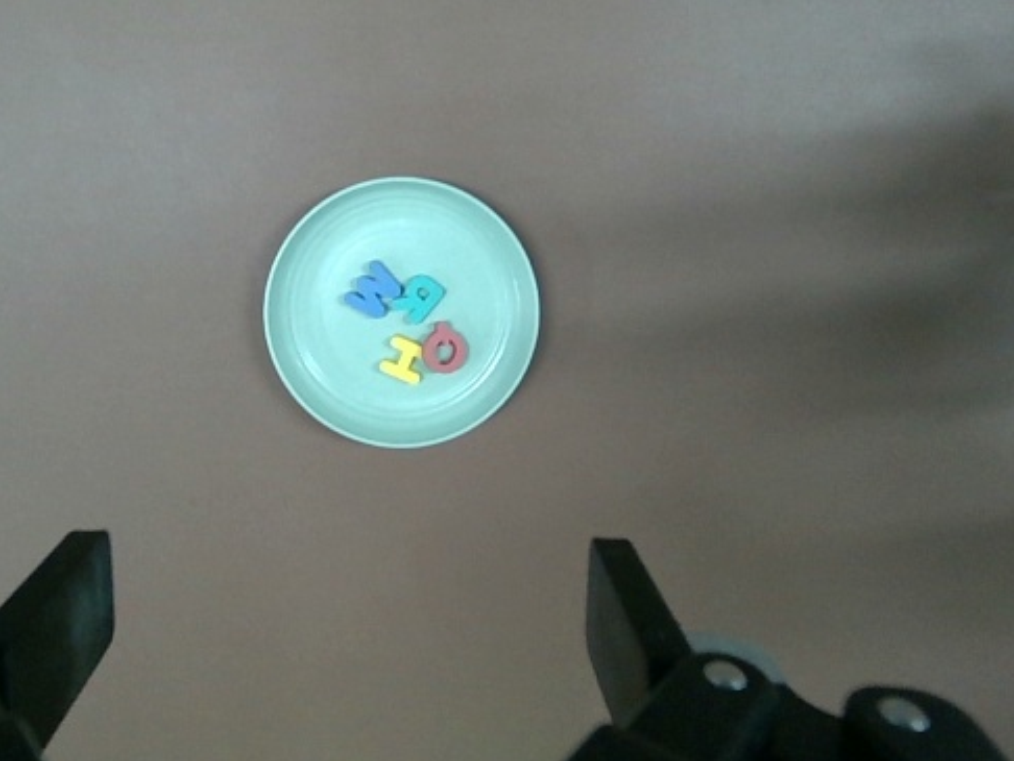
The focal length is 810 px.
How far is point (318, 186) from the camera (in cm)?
60.2
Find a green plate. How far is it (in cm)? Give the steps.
Pixel: (324, 330)
Edges: (263, 312), (541, 312)
Size in pixels = 541 - 263 = 278 px
Real size ~ 20.2 cm
Distance from the camera = focal length * real size / size in pixels = 810 * 20.2 / 278 = 58.9 cm
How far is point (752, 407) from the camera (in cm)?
62.8
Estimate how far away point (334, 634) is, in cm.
64.6
